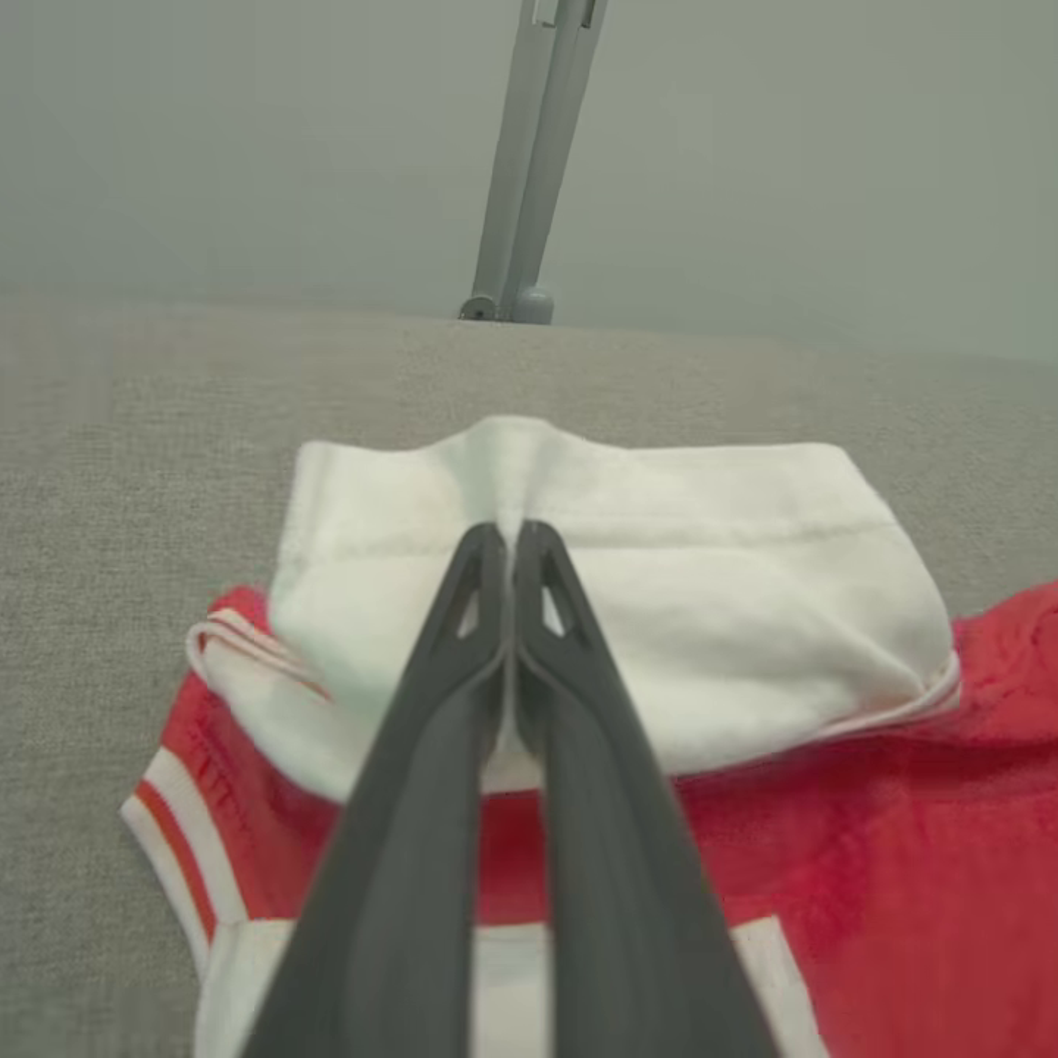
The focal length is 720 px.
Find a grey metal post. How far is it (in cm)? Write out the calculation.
Pixel: (534, 149)
Edge pixels: (493, 152), (566, 165)
Apparent size = sqrt((566 - 493)**2 + (165 - 152)**2) = 74 px
Real size ~ 6.7 cm
Distance = focal length * real size / apparent size = 720 * 6.7 / 74 = 65.2 cm
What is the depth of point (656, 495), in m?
0.119
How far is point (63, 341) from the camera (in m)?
0.295
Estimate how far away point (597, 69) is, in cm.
58.4
